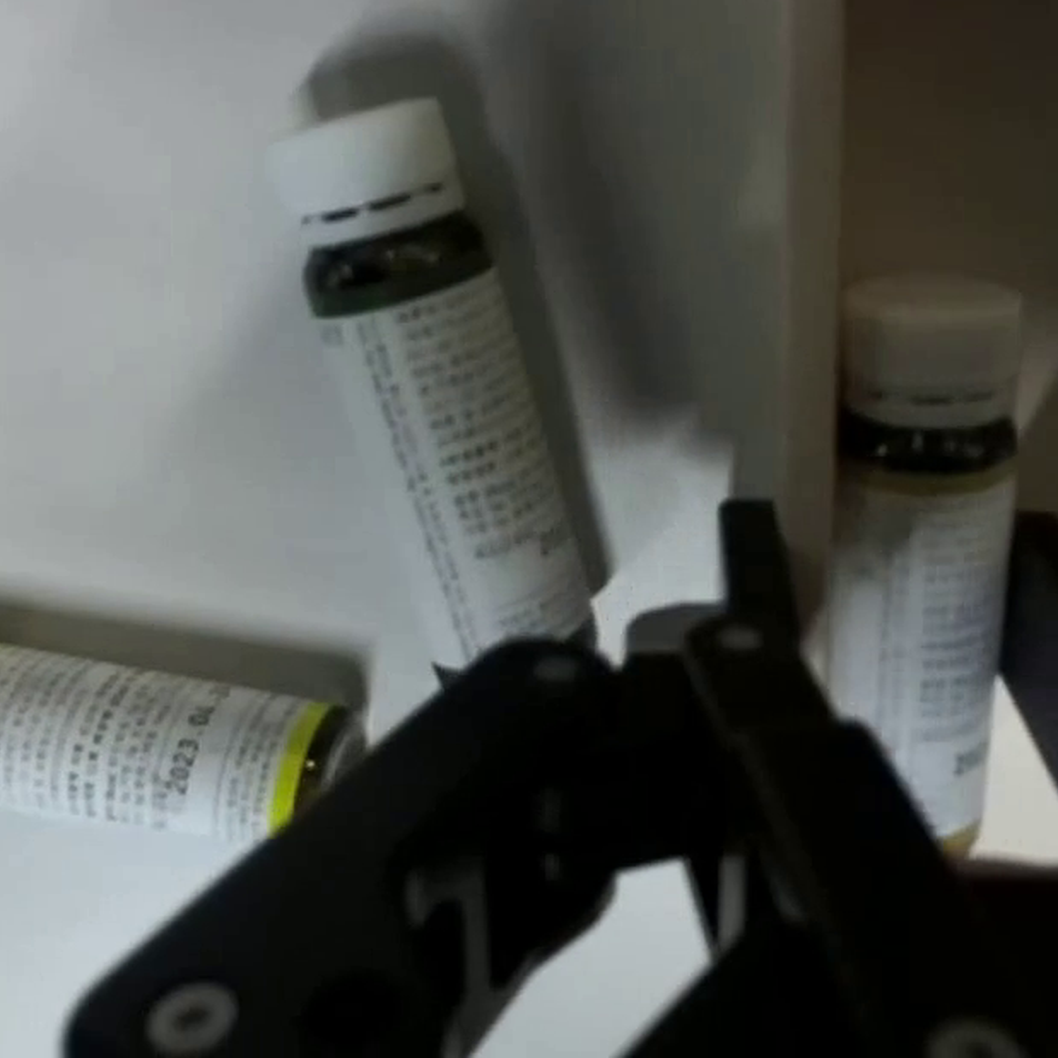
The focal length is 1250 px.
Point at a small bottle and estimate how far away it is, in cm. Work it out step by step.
Location: (28, 730)
Edge pixels: (68, 817), (93, 660)
Size in pixels = sqrt((93 - 68)^2 + (817 - 660)^2) = 159 px
Real size: about 2.2 cm
Depth = focal length * real size / size in pixels = 1250 * 2.2 / 159 = 17.3 cm
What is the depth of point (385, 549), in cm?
18.7
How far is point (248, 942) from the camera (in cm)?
8.5
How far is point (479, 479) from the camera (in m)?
0.159
